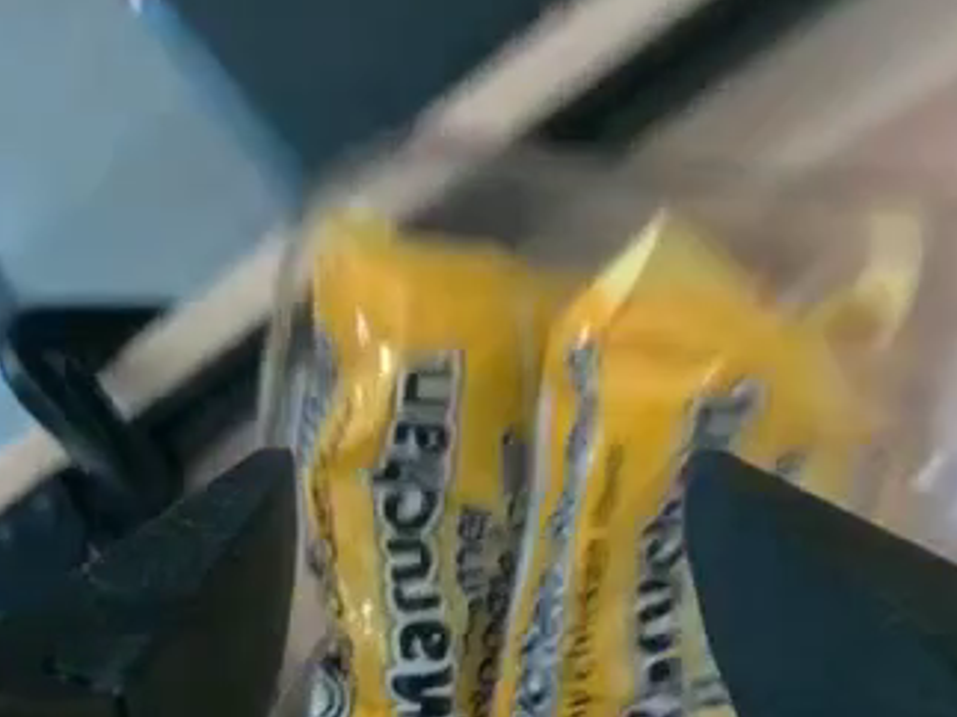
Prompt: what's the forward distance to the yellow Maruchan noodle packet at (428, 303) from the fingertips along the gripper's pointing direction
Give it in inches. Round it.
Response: 3

